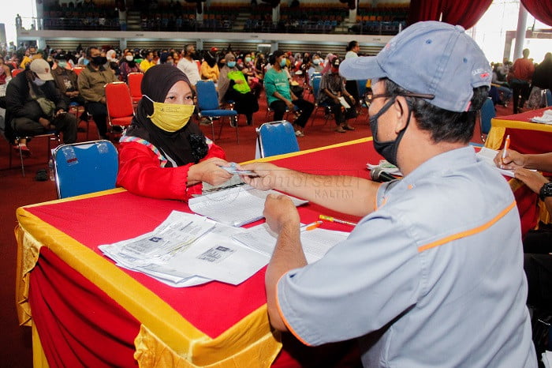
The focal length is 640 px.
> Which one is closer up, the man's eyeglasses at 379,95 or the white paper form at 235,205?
the man's eyeglasses
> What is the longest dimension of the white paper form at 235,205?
0.31 m
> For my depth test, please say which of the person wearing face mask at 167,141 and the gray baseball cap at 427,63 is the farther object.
the person wearing face mask
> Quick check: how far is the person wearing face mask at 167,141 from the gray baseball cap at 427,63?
1.09 m
